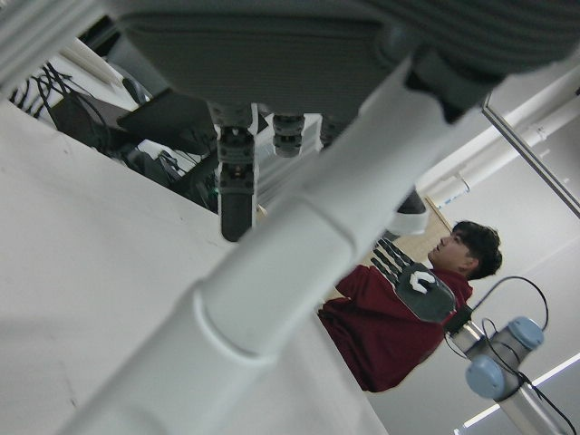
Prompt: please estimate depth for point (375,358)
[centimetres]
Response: 160.2

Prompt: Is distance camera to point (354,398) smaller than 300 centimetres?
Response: yes

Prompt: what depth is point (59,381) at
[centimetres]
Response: 37.2

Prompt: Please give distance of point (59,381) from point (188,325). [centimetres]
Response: 36.4

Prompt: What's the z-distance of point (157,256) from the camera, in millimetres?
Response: 685

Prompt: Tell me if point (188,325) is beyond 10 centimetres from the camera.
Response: no

